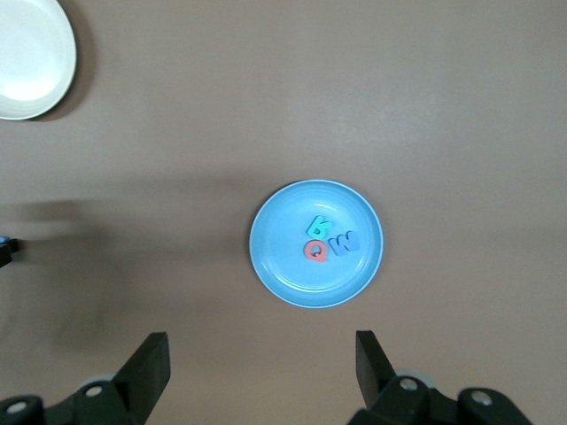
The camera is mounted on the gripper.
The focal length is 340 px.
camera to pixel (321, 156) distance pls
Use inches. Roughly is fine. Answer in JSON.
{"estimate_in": 20}
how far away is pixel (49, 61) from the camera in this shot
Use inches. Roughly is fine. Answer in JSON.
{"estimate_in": 19}
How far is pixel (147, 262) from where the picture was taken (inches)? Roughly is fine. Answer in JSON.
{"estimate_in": 22}
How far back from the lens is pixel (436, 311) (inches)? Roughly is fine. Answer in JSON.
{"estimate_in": 21}
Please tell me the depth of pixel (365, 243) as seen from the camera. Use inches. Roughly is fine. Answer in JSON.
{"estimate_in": 21}
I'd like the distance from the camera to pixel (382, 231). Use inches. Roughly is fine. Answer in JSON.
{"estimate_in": 21}
